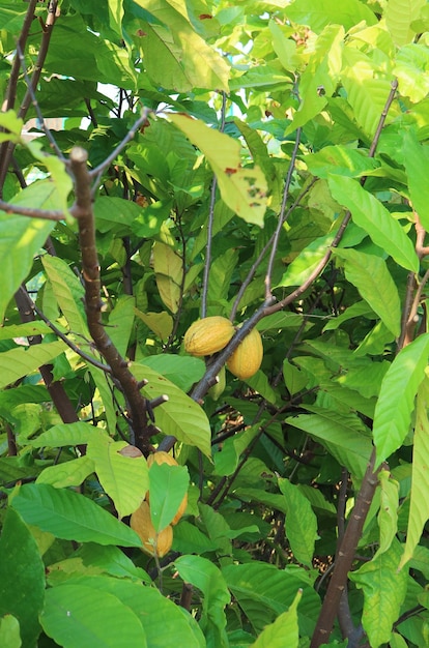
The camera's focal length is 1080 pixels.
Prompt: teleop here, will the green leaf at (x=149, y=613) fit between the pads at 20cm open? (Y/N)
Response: Y

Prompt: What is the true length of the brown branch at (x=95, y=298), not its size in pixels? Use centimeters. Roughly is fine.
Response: 55cm.

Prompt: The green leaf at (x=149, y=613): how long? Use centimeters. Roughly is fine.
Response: 27cm or so.

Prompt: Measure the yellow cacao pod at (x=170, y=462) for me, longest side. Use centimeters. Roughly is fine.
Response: Roughly 16cm at its longest.

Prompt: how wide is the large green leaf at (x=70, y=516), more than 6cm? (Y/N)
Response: Y

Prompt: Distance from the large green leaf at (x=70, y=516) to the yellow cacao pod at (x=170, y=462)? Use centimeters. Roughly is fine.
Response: Looks like 30cm.

